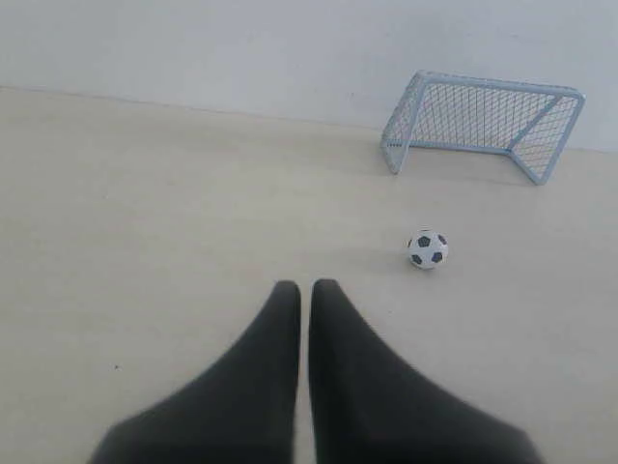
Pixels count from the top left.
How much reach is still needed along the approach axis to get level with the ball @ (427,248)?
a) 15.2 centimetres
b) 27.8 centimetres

b

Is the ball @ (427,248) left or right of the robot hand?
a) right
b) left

a

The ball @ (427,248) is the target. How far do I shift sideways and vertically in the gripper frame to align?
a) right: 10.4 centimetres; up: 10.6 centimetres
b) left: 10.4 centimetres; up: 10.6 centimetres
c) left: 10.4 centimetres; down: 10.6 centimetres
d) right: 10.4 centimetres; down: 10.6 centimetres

d

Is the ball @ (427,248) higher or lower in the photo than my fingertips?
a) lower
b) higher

b

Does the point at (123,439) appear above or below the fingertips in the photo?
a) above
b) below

b

